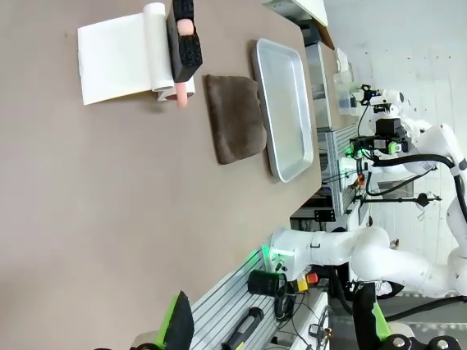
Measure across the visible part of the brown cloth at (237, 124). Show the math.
Real size ≈ 16.7 cm
Edge pixels: (230, 76), (243, 158)
Size in pixels = √((243 - 230)² + (158 - 76)²) = 83 px
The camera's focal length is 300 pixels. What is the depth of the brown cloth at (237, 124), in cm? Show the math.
Distance from the camera = focal length × real size / size in pixels = 300 × 16.7 / 83 = 60.4 cm
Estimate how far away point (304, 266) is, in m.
1.011
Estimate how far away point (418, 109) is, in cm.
315.4
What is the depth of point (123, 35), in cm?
29.4
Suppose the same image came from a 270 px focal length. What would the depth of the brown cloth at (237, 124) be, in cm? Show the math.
Distance from the camera = focal length × real size / size in pixels = 270 × 16.7 / 83 = 54.3 cm
